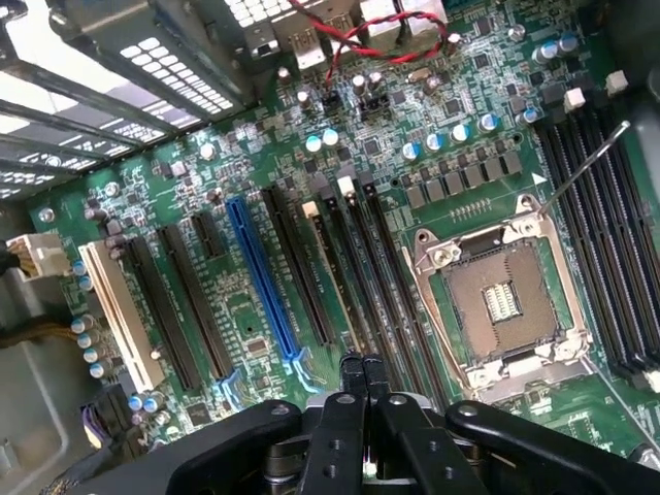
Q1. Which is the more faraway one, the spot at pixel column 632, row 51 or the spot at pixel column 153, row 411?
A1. The spot at pixel column 153, row 411

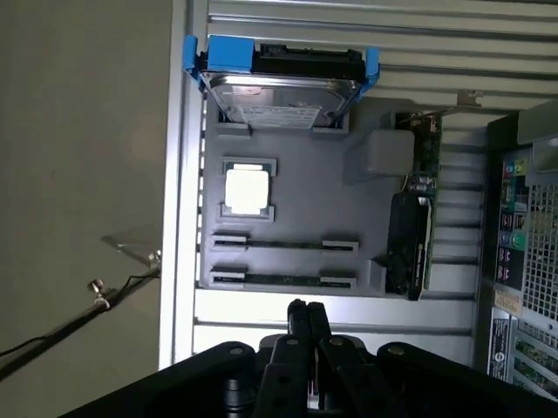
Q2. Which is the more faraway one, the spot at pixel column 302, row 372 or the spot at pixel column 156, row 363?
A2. The spot at pixel column 156, row 363

